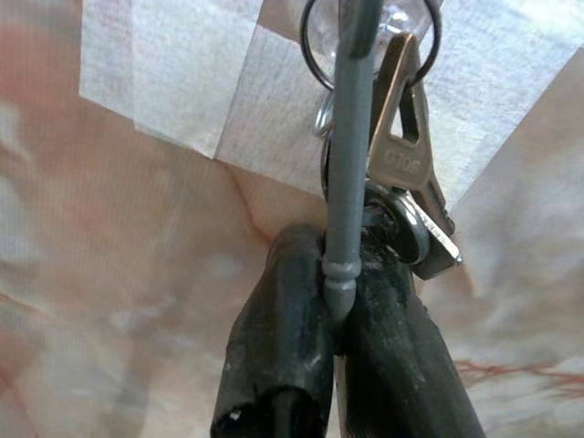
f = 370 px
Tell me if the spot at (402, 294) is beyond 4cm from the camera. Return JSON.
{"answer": true}
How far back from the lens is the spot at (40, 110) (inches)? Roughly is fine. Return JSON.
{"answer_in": 3}
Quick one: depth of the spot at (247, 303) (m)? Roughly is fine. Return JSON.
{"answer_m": 0.07}
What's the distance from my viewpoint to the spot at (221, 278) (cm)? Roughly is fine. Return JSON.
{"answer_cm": 12}
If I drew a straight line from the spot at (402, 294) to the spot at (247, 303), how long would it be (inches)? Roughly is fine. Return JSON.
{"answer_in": 1}
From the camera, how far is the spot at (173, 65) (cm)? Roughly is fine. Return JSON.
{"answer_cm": 8}
